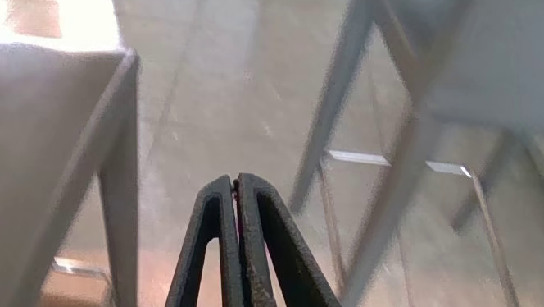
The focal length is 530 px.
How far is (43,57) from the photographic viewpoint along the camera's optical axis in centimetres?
49.2

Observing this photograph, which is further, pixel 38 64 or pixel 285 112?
pixel 285 112

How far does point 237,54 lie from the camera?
1806mm

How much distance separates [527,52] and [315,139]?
0.591 m

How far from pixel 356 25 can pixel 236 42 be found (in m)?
0.960

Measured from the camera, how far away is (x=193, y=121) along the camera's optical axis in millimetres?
1463

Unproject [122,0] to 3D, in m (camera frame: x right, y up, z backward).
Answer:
(-0.569, 0.577, -1.988)

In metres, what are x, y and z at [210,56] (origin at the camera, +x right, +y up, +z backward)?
(-0.211, 0.318, -1.766)

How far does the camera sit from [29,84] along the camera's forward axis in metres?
0.454

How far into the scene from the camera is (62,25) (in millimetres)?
1768

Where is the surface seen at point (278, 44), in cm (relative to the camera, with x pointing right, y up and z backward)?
(1.2, 37.5, -190.6)

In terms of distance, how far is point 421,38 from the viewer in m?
0.691

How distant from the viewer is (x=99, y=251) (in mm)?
1048

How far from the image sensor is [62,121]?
16.63 inches

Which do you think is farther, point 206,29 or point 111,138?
point 206,29

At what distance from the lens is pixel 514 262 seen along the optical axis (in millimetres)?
1261

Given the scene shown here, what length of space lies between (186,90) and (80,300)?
0.799 m

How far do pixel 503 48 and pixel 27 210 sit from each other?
1.561ft

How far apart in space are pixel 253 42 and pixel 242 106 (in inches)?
16.17

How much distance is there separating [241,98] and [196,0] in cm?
67.9
